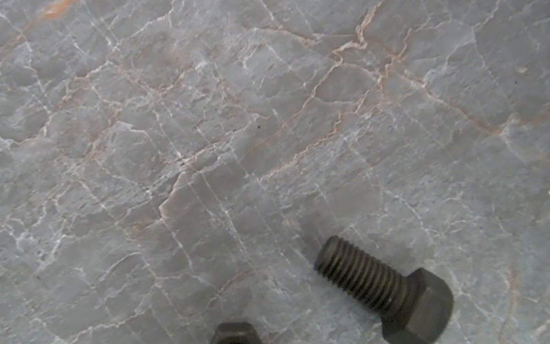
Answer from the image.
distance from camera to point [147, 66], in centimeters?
12.6
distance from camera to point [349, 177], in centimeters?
13.0
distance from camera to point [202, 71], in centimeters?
12.9
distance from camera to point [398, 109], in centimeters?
13.8
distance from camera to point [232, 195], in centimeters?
12.2
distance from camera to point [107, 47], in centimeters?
12.5
